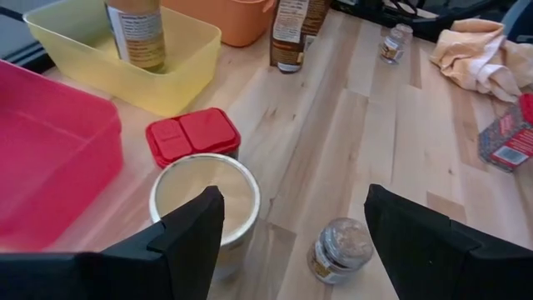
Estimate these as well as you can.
In a camera frame with z pointing forward, is the z-offset from the jar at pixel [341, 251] to the brown pouch negative or positive?
[a] positive
[b] negative
a

With focus locked on the jar, does the brown pouch sit behind the focus or in front of the focus?
[a] in front of the focus
[b] behind the focus
b

From the camera's view, if a tape measure were pulled out from the gripper to reach the jar, which way would it extend, left or right?
[a] left
[b] right
b

